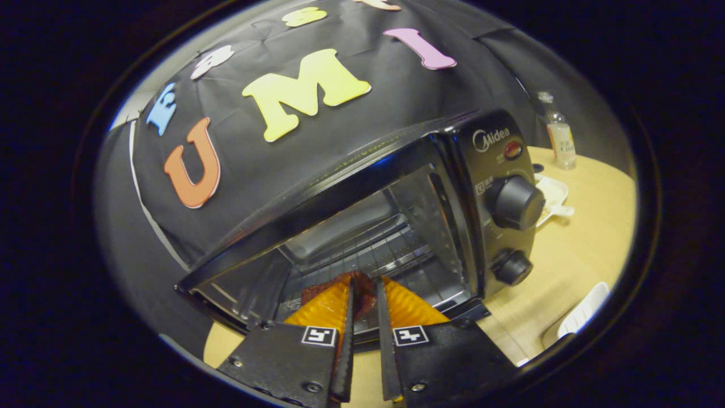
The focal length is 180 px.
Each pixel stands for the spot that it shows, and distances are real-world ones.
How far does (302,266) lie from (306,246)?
0.150ft

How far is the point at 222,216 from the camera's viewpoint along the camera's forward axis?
1.535ft

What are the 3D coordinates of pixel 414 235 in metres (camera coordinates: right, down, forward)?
(0.070, 0.048, 0.261)

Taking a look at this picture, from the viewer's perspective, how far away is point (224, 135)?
0.406 meters

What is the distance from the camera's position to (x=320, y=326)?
0.244 feet

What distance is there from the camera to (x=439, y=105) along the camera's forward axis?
45.3cm

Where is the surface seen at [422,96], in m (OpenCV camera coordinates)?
(0.169, -0.391, 0.439)

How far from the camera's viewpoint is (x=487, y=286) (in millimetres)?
118

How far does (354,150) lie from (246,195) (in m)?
0.363

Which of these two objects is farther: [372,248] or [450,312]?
[372,248]

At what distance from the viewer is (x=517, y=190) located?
74 mm

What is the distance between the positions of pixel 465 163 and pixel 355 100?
49.2cm

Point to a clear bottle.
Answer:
(559,136)

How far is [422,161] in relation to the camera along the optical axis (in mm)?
81

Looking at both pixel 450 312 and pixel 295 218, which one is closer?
pixel 295 218

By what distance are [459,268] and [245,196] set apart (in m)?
0.573

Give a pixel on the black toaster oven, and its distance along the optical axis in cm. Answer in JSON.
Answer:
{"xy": [396, 170], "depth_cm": 8.0}

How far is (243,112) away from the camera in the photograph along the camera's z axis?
0.401 m

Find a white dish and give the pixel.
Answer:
(552, 195)

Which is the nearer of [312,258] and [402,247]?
[402,247]

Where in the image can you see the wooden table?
(589, 238)
